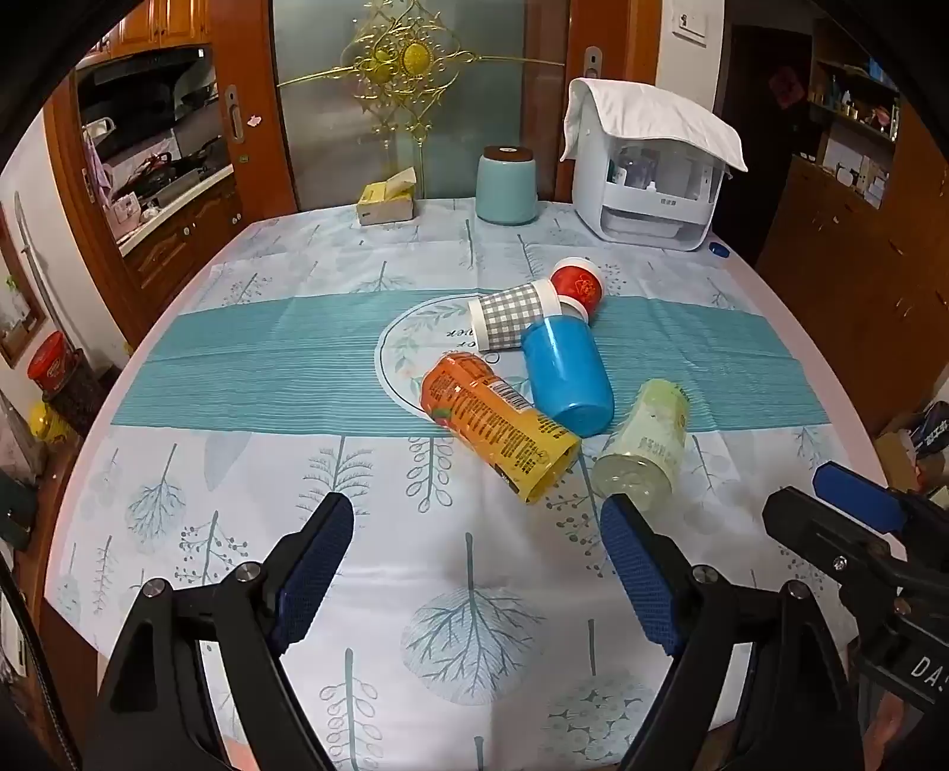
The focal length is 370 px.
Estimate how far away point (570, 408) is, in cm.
27.6
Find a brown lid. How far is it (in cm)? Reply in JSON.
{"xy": [509, 153], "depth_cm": 51.3}
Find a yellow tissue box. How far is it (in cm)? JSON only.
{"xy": [384, 201], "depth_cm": 57.4}
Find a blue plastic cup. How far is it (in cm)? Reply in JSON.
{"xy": [571, 389], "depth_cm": 28.1}
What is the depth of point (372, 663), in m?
0.194
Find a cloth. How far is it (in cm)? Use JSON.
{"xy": [634, 111], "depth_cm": 37.3}
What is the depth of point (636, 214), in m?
0.526
